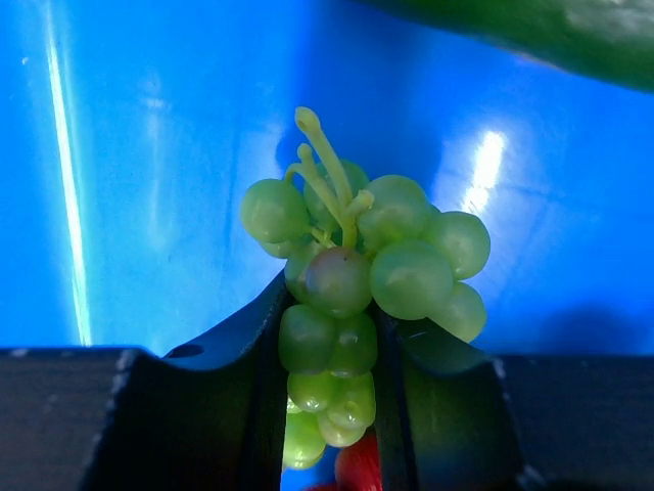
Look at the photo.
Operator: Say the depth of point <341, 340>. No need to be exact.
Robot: Looks like 11 cm.
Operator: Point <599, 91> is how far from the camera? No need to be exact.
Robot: Close to 11 cm.
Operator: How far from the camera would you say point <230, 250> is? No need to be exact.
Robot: Around 15 cm.
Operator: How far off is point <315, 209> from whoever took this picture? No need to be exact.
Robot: Around 12 cm.
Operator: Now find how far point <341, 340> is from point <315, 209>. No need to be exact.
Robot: Looks like 4 cm.
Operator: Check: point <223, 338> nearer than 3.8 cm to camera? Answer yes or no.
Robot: no
